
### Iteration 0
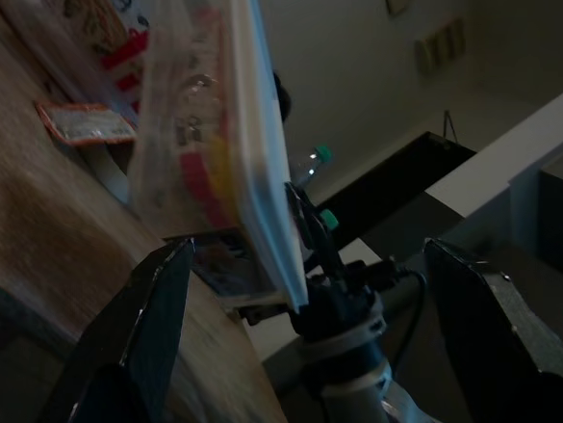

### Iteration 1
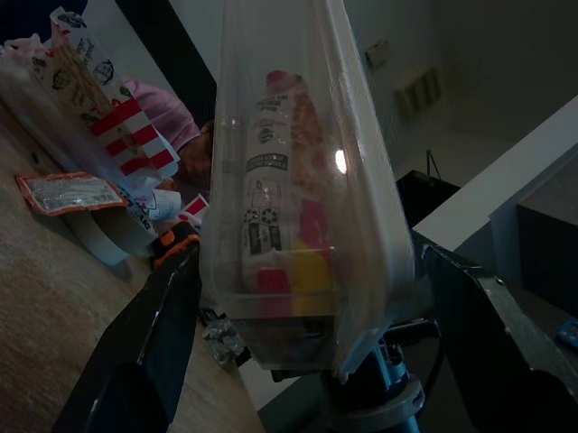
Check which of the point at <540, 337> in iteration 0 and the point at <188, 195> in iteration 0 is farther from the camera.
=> For the point at <540, 337> in iteration 0 versus the point at <188, 195> in iteration 0, the deeper object is the point at <188, 195> in iteration 0.
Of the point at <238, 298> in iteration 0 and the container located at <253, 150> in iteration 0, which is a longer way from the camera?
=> Between the container located at <253, 150> in iteration 0 and the point at <238, 298> in iteration 0, the one that lies farther from the camera is the point at <238, 298> in iteration 0.
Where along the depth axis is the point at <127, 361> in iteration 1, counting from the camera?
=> From the lens, the point at <127, 361> in iteration 1 is about 6.5 centimetres away.
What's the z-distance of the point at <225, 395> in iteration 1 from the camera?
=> The range from the camera to the point at <225, 395> in iteration 1 is 49.0 centimetres.
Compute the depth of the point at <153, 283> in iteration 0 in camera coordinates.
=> Looking through the camera, the point at <153, 283> in iteration 0 is about 8.3 centimetres away.
